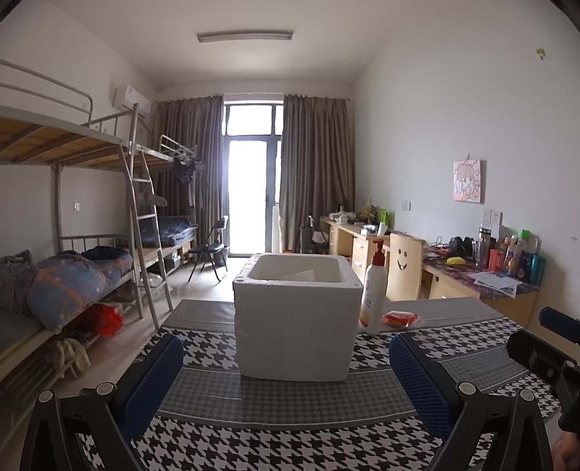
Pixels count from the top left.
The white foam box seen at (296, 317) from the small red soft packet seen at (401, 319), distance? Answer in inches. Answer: Roughly 12.4 in.
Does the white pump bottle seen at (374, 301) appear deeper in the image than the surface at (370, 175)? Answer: No.
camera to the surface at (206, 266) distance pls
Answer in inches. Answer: Roughly 136.0 in.
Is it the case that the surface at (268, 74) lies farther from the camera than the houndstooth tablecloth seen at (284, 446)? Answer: Yes.
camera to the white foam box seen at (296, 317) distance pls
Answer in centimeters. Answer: Roughly 31.1 cm.
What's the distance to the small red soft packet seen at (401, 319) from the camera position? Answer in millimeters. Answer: Roughly 495 mm.
